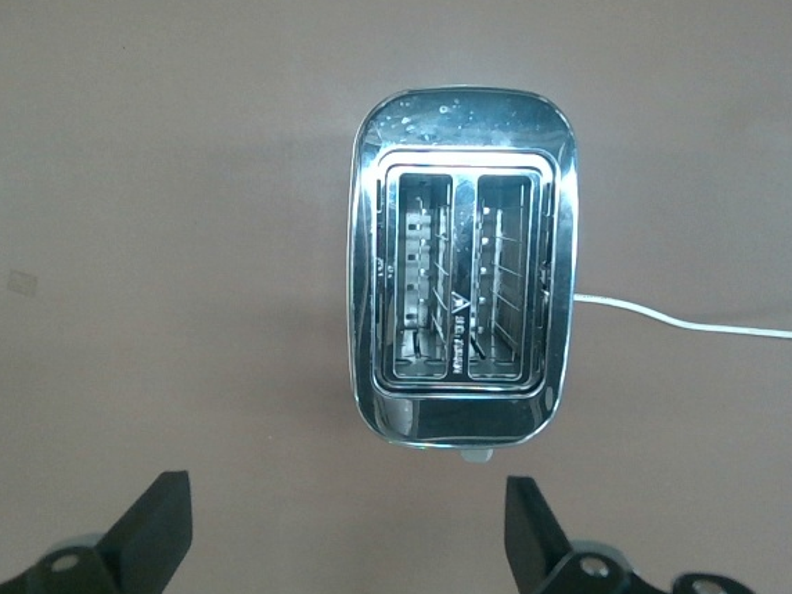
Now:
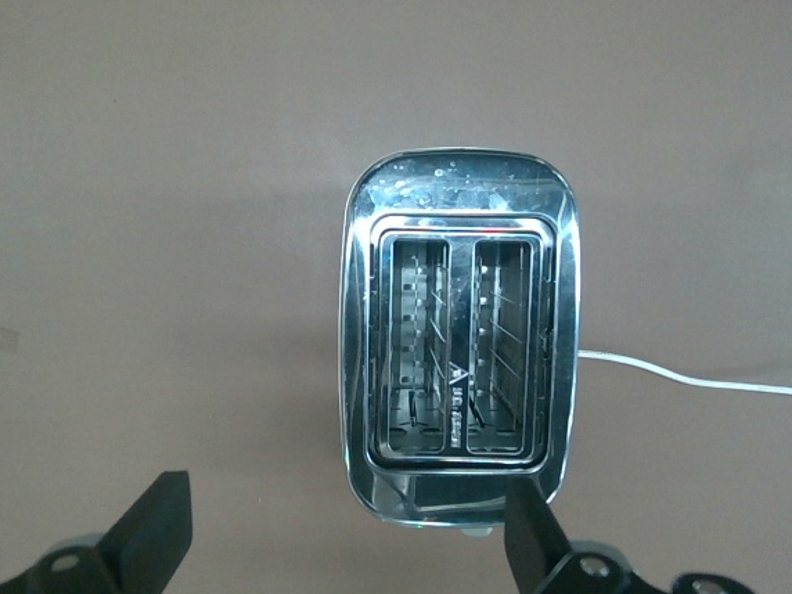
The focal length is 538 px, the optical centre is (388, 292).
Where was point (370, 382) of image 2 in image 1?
[377, 312]
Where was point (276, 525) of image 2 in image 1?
[286, 461]
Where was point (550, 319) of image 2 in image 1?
[548, 252]
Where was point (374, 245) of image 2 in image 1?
[381, 181]
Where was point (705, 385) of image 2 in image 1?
[699, 329]
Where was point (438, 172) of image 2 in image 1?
[442, 109]
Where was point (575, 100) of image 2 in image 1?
[578, 46]
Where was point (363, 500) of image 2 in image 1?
[371, 425]
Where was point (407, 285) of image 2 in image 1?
[412, 226]
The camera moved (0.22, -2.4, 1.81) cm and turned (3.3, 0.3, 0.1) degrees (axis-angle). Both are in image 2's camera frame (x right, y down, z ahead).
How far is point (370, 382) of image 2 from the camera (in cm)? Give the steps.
In image 1: (377, 312)
Lens distortion: small
Corrected for the turn = (377, 312) rotated by (-3.3, -0.3, -0.1) degrees = (374, 343)
Shift in y = 343 − 382 = -39 px
Pixels from centre = 343 − 292 = 51 px
Depth = (focal length × move down − pixels from centre × move ahead) ÷ shift = (538 × (-2.4) − 51 × 1.81) ÷ (-39) = (-1291.2 − 92.31) ÷ (-39) = -1383.51 ÷ (-39) = 35.5 cm
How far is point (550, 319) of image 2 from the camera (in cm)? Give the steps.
In image 1: (548, 252)
Lens distortion: small
Corrected for the turn = (548, 252) rotated by (-3.3, -0.3, -0.1) degrees = (544, 283)
Shift in y = 283 − 319 = -36 px
Pixels from centre = 283 − 292 = -9 px
Depth = (focal length × move down − pixels from centre × move ahead) ÷ shift = (538 × (-2.4) − (-9) × 1.81) ÷ (-36) = (-1291.2 − (-16.29)) ÷ (-36) = -1274.91 ÷ (-36) = 35.4 cm
